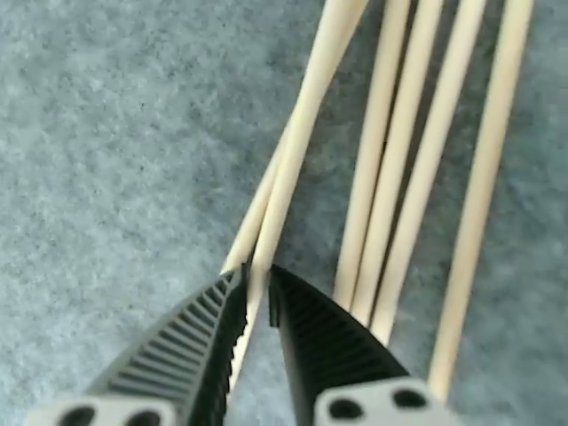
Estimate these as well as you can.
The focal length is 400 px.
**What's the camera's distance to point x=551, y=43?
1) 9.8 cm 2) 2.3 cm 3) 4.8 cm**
1

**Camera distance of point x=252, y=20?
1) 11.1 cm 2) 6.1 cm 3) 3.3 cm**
1

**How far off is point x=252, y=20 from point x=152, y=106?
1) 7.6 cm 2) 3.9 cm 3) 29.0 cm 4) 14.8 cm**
2

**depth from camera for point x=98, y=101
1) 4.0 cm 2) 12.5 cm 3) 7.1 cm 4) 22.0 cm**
2

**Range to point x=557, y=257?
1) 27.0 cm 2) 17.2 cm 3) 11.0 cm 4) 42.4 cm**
3

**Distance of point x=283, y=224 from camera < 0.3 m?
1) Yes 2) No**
1

